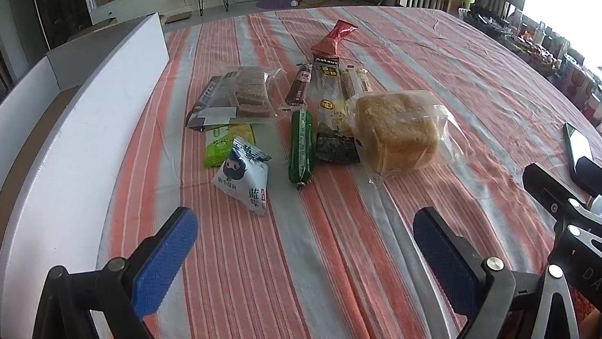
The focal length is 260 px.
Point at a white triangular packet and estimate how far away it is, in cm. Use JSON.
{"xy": [245, 178], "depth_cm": 19.7}
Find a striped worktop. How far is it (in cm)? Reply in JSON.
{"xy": [487, 99], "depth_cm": 33.6}
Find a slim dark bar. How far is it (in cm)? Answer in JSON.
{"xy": [301, 89], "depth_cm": 30.0}
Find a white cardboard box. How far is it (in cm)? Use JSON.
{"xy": [93, 132], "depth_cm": 18.7}
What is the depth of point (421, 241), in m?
0.098
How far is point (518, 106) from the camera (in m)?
0.326
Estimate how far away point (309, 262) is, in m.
0.176
